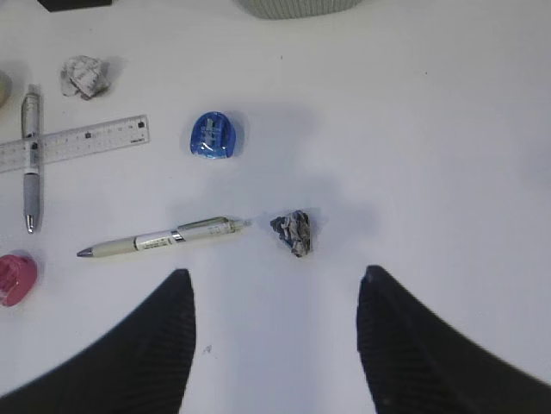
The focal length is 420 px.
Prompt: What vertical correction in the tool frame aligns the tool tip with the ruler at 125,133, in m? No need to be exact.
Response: 0.04 m down

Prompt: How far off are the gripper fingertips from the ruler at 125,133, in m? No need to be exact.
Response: ~0.32 m

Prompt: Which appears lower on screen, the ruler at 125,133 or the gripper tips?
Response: the gripper tips

